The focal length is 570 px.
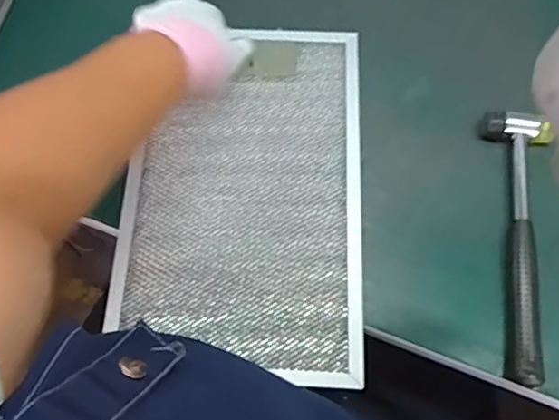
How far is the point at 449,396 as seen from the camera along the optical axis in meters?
0.50

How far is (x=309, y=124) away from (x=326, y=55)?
0.08 meters

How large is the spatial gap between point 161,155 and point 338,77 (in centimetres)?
18.7

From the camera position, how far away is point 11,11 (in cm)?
58.3

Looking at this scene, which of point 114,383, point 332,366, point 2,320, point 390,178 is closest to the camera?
point 114,383

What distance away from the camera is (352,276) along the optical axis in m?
0.47

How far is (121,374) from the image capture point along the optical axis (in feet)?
0.85

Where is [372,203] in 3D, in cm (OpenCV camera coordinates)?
(8.1, -0.6, 49.6)

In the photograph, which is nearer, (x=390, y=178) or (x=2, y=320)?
(x=2, y=320)

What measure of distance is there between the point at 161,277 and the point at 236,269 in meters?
0.06

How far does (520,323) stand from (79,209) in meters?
0.34

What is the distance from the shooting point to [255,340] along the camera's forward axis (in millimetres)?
452

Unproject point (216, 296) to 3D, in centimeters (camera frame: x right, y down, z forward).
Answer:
(-5.3, 7.1, 46.7)

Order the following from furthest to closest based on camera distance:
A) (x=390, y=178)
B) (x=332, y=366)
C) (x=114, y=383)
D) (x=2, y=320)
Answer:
(x=390, y=178), (x=332, y=366), (x=2, y=320), (x=114, y=383)

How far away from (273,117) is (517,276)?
0.25 meters

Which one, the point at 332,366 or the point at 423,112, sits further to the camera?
the point at 423,112

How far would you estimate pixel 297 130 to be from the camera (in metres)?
0.53

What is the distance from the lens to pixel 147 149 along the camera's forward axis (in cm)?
51.1

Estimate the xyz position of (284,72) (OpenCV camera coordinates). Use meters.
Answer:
(0.004, -0.135, 0.553)

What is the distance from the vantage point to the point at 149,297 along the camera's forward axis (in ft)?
1.51

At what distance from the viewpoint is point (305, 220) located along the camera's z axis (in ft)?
1.62

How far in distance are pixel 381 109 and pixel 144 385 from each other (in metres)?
0.36

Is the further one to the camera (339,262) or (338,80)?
(338,80)
